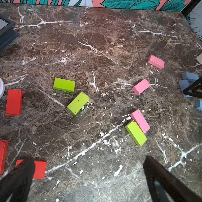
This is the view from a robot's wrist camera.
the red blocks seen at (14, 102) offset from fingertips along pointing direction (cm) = 17.8
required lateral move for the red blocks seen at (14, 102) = left
